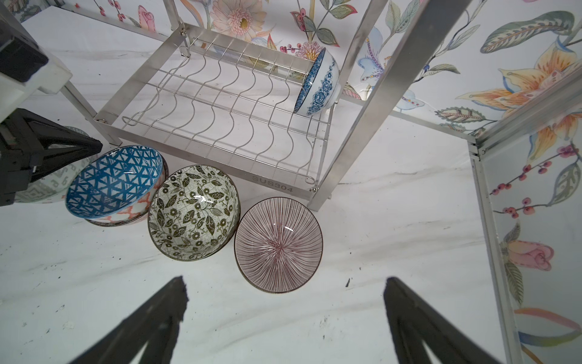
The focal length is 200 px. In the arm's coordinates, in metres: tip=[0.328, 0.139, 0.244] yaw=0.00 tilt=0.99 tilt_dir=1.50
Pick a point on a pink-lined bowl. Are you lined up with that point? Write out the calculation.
Pink-lined bowl: pixel (279, 244)
Spot straight below the gripper: (266, 293)
Error right in the image ≈ 0.018 m
Error up in the image ≈ 0.060 m
Image right, in the arm's axes = (cos(yaw), sin(yaw)) = (cos(0.00), sin(0.00)) = (1.000, 0.000)
Image up, in the arm's axes = (-sin(yaw), cos(yaw)) = (0.000, 1.000)
Move = error right · image right + error up · image up = 0.018 · (1.000, 0.000) + 0.060 · (0.000, 1.000) = (0.018, 0.060) m
Goal = tip + move = (0.328, 0.139) + (0.018, 0.060) = (0.346, 0.199) m
Distance to move = √(0.018² + 0.060²) = 0.063 m
Lined up (within 0.02 m)? 0.063 ≥ 0.02, so no
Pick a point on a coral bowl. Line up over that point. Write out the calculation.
Coral bowl: pixel (138, 211)
Spot straight below the gripper: (266, 293)
Error right in the image ≈ -0.169 m
Error up in the image ≈ 0.089 m
Image right, in the arm's axes = (cos(yaw), sin(yaw)) = (cos(0.00), sin(0.00)) = (1.000, 0.000)
Image up, in the arm's axes = (-sin(yaw), cos(yaw)) = (0.000, 1.000)
Move = error right · image right + error up · image up = -0.169 · (1.000, 0.000) + 0.089 · (0.000, 1.000) = (-0.169, 0.089) m
Goal = tip + move = (0.328, 0.139) + (-0.169, 0.089) = (0.159, 0.228) m
Distance to move = √((-0.169)² + 0.089²) = 0.191 m
Lined up before moving (within 0.02 m)? 0.191 ≥ 0.02, so no
